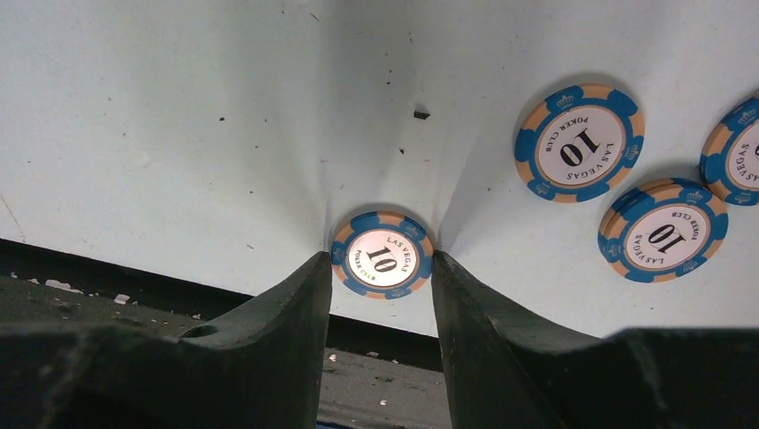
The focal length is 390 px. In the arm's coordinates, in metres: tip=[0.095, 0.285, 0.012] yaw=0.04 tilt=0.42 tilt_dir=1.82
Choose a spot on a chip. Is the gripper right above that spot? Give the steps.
Chip: at (578, 147)
Going straight down, the gripper lands at: (381, 260)
Offset right in the image ≈ 0.064 m
Offset up in the image ≈ 0.046 m
Image right, in the arm's axes = (cos(yaw), sin(yaw)) = (cos(0.04), sin(0.04)) = (0.999, 0.040)
Image up, in the arm's axes = (-sin(yaw), cos(yaw)) = (-0.040, 0.999)
Move = offset right · image right + offset up · image up = 0.064 · (0.999, 0.040) + 0.046 · (-0.040, 0.999) = (0.062, 0.049) m
New position = tip + move = (0.095, 0.285) + (0.062, 0.049) = (0.157, 0.334) m
Length of the move = √(0.062² + 0.049²) = 0.079 m
Lined up (within 0.02 m)? 0.079 ≥ 0.02, so no
